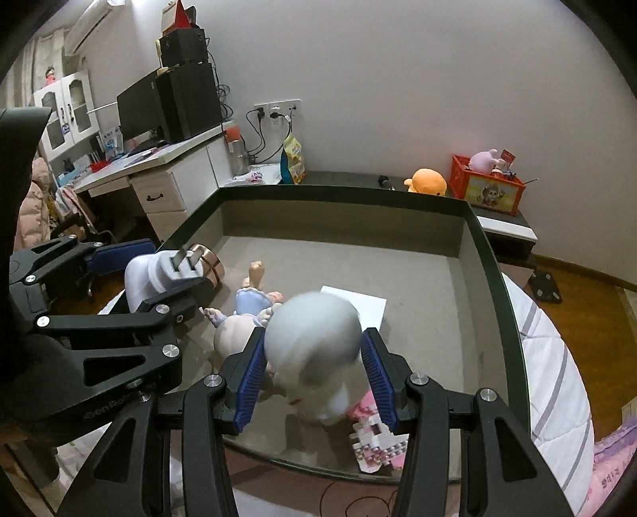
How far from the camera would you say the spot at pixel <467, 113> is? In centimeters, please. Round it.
It's 76 centimeters away.
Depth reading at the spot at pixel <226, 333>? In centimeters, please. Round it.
About 15 centimeters.
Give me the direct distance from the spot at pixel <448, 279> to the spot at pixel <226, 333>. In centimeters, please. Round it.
Roughly 19 centimeters in a straight line.
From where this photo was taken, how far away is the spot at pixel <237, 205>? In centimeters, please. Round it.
Looks like 27 centimeters.
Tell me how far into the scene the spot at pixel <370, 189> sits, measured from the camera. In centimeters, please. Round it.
About 23 centimeters from the camera.
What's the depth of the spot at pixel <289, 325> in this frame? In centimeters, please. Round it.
It's roughly 10 centimeters from the lens.
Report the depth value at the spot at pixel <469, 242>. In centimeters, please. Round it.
I'd estimate 20 centimeters.
